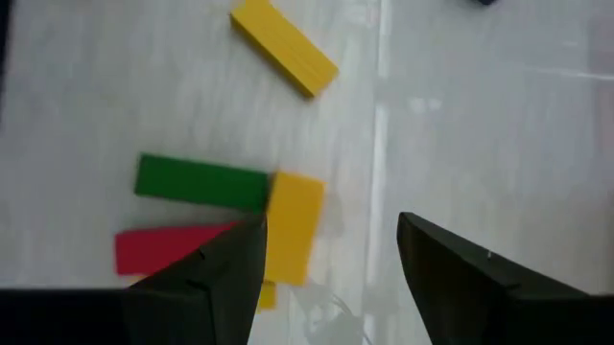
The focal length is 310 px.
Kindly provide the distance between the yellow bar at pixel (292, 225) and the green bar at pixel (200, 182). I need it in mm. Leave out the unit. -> 59
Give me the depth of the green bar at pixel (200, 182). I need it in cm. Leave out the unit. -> 18.1
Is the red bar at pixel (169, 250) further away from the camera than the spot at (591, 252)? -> No.
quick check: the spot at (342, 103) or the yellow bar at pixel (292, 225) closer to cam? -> yellow bar at pixel (292, 225)
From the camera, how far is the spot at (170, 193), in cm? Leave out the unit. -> 17.8
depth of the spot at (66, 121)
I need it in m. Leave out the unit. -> 0.185
